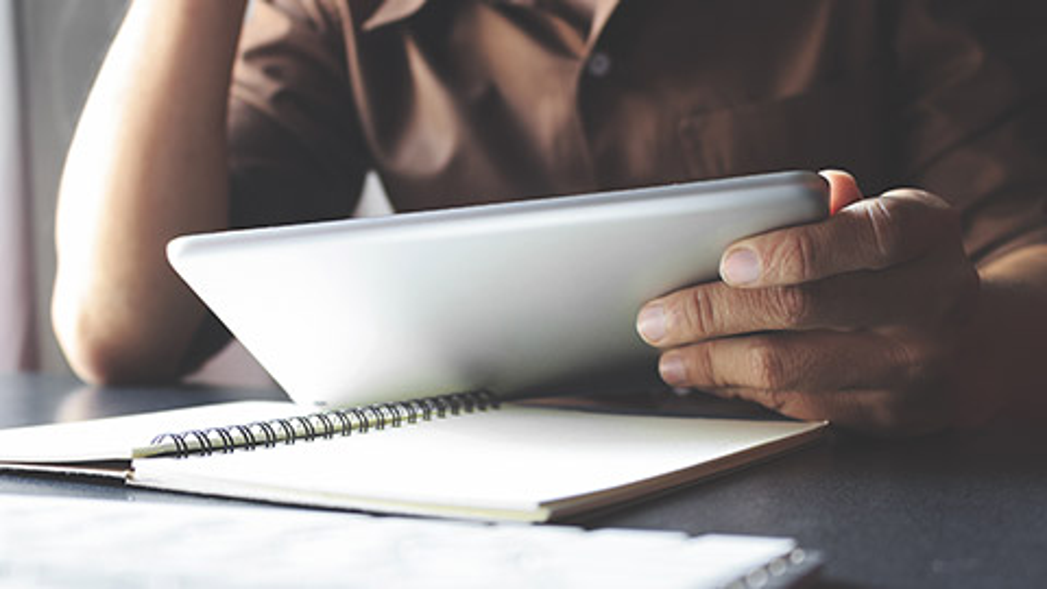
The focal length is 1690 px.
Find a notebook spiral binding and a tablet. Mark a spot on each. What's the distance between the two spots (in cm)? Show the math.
Notebook spiral binding: pixel (317, 426), depth ≈ 61.0 cm
Tablet: pixel (476, 284), depth ≈ 62.2 cm
Offset in the image plane ≈ 7.7 cm
Depth offset = 62.2 − 61.0 = 1.2 cm
Total distance = √(offset in the image plane² + depth offset²) = √(7.7² + 1.2²) = 7.8 cm
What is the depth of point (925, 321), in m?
0.666
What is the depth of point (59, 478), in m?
0.579
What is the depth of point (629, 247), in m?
0.603
